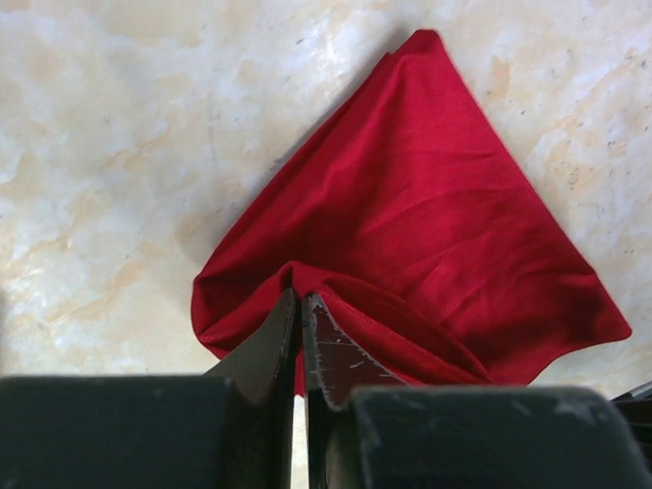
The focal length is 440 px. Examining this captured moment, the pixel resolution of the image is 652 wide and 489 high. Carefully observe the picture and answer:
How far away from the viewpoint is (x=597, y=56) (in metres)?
0.226

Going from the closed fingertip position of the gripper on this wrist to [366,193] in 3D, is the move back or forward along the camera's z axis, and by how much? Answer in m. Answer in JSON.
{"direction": "forward", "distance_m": 0.063}

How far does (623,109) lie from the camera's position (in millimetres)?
245

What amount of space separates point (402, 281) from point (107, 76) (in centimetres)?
16.8

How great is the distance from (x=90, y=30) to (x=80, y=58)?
1.1 cm

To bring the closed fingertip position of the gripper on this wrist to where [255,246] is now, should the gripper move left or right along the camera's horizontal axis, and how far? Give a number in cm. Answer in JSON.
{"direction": "left", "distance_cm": 2.4}

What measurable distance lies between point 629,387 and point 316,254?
1.008 feet

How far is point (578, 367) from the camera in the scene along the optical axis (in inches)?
12.98

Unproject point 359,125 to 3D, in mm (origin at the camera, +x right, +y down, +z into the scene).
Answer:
(14, -52, 194)

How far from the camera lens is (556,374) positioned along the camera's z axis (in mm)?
325

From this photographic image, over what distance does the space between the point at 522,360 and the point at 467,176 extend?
0.137 m

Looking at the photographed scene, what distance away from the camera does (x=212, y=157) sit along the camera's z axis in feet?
0.603

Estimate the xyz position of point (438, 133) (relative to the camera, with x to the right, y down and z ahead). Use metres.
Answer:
(0.053, -0.052, 0.210)

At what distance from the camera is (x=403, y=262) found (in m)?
0.235

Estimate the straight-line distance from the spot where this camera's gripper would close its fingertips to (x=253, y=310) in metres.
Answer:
0.053

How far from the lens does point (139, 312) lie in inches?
7.90

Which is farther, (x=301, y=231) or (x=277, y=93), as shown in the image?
(x=301, y=231)

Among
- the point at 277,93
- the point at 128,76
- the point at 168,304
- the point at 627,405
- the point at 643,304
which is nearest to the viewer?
the point at 128,76

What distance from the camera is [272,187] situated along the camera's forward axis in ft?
0.645

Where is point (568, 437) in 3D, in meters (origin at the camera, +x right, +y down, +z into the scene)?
(0.017, 0.014, 0.032)

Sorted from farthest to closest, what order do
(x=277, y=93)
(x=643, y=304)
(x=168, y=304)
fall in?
(x=643, y=304) > (x=168, y=304) > (x=277, y=93)

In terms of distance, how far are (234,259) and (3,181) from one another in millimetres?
96

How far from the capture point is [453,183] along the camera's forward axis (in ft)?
0.735

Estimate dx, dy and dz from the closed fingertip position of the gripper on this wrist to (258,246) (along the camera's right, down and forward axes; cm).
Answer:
(-2.3, -1.9, 5.3)

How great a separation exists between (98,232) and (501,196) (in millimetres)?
197

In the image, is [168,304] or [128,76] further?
[168,304]

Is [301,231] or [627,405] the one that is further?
[627,405]
